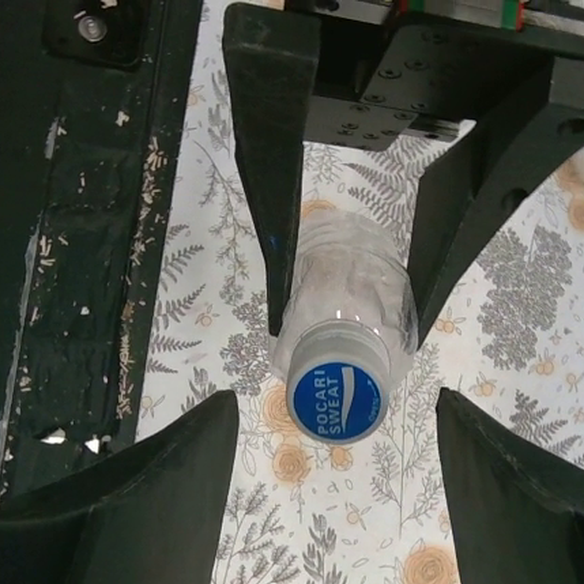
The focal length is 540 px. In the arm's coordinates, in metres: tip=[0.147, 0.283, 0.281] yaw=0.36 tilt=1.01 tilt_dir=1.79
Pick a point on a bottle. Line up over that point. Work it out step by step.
Bottle: pixel (346, 346)
Spot straight below the gripper: (337, 401)
Error right in the image ≈ 0.003 m
Error up in the image ≈ 0.016 m
Image right, in the arm's axes = (cos(yaw), sin(yaw)) = (cos(0.36), sin(0.36)) = (0.936, 0.352)
Image up, in the arm's axes = (-sin(yaw), cos(yaw)) = (-0.352, 0.936)
Move = error right × image right + error up × image up = 0.003 × (0.936, 0.352) + 0.016 × (-0.352, 0.936) = (-0.003, 0.016) m
Target = tip + move = (0.147, 0.283) + (-0.003, 0.016) = (0.144, 0.299) m
Distance to move = √((-0.003)² + 0.016²) = 0.016 m
Lined up already (within 0.02 m)? 0.016 < 0.02, so yes
